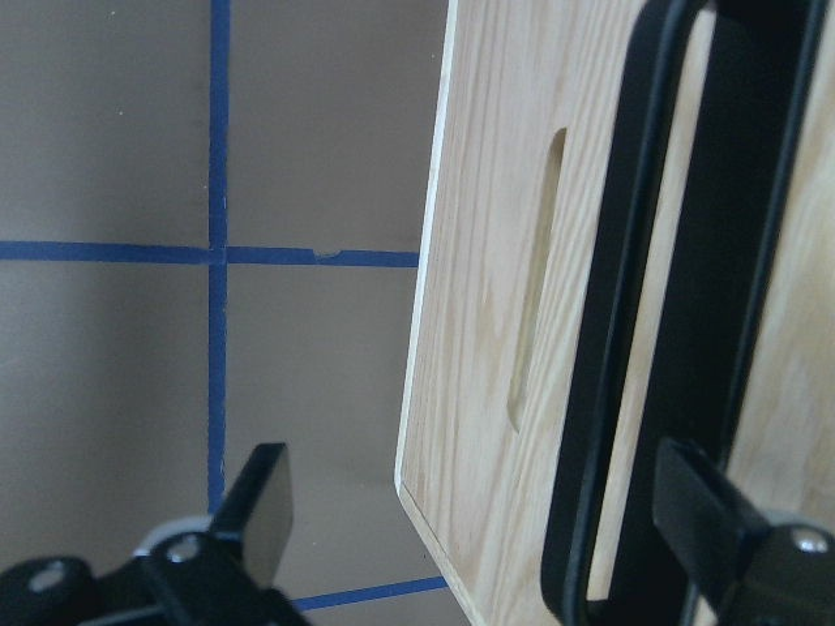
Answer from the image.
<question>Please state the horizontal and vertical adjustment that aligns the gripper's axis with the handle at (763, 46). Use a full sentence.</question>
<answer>Getting the TCP in line with the handle at (763, 46) takes 0.062 m right and 0.100 m up.</answer>
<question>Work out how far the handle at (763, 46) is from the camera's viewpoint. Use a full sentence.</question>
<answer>The handle at (763, 46) has a depth from the camera of 0.133 m.</answer>
